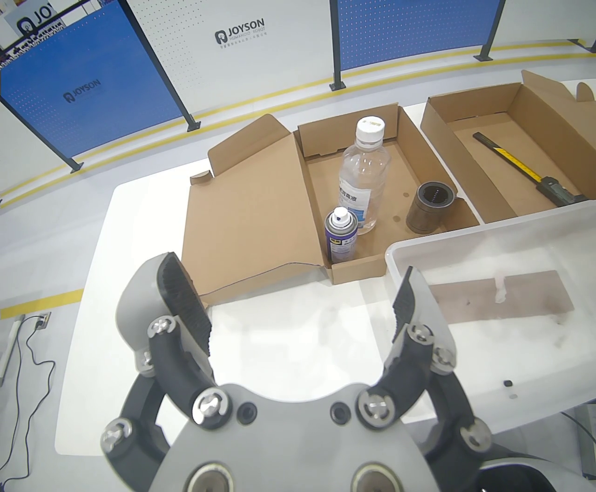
1. I'm curious how long the black cylinder seen at [435, 197] is. Answer in m.
0.083 m
2. Estimate how far from the lens the spray can seen at [340, 222] is. Answer in m.
0.282 m
3. What's the grasp width for the black cylinder seen at [435, 197] in m?
0.047 m
4. Find the depth of the black cylinder seen at [435, 197]. Answer in m.
0.332 m
